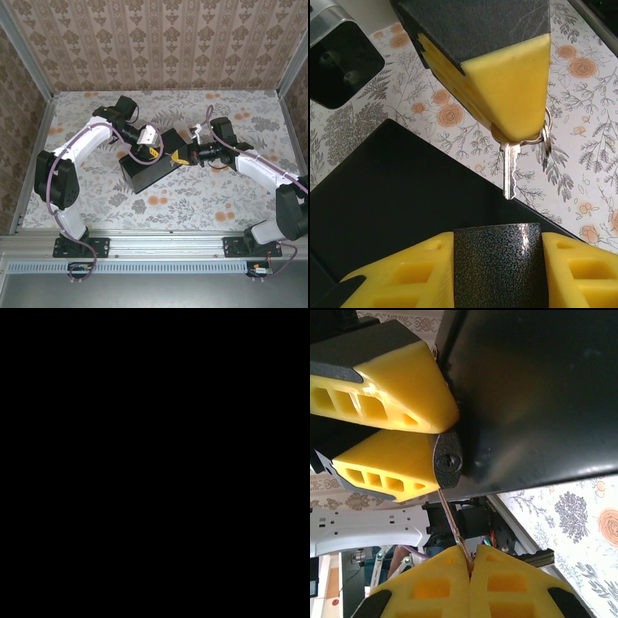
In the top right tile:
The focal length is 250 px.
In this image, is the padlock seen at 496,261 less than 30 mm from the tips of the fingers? Yes
